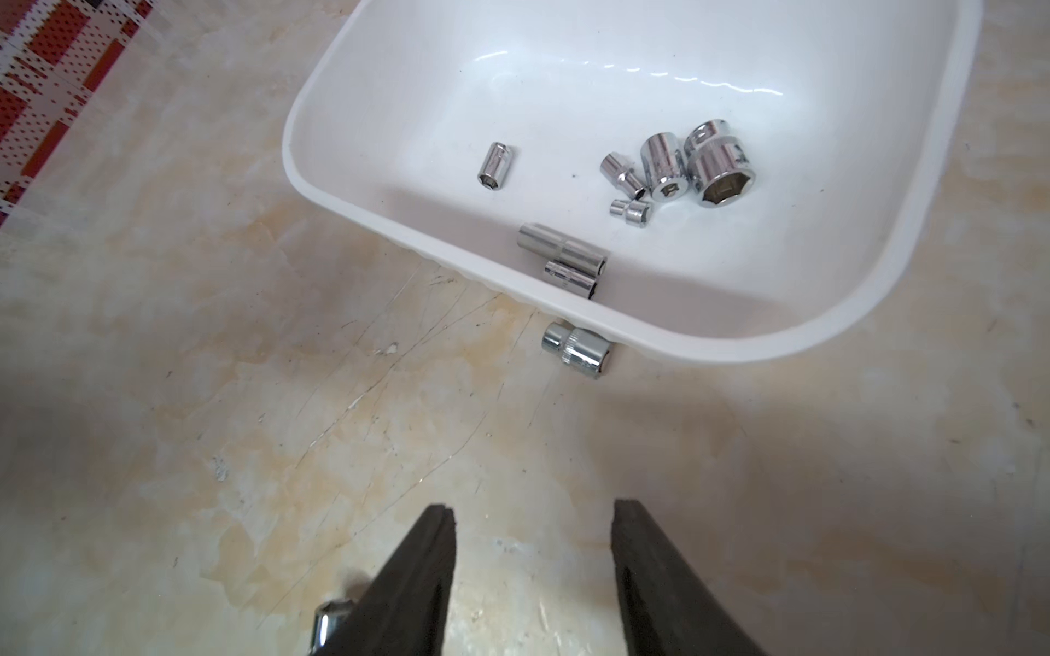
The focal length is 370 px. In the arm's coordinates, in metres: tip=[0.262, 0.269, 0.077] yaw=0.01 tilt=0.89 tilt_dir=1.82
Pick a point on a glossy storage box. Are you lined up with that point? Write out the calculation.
Glossy storage box: pixel (569, 69)
Where the gripper would land if it went straight down: (572, 515)
Offset right in the picture: about 0.008 m
Offset up in the picture: about 0.229 m
Picture right, in the arm's axes = (cos(yaw), sin(yaw)) = (cos(0.01), sin(0.01)) = (1.000, 0.010)
Picture up, in the arm's axes = (-sin(yaw), cos(yaw)) = (-0.010, 1.000)
Move = offset right * picture right + offset up * picture up = 0.008 * (1.000, 0.010) + 0.229 * (-0.010, 1.000) = (0.006, 0.229) m
Goal = tip + move = (0.262, 0.269) + (0.006, 0.229) = (0.268, 0.498) m
Distance to move = sqrt(0.006^2 + 0.229^2) = 0.229 m
Lined up (within 0.02 m)? 0.229 >= 0.02, so no
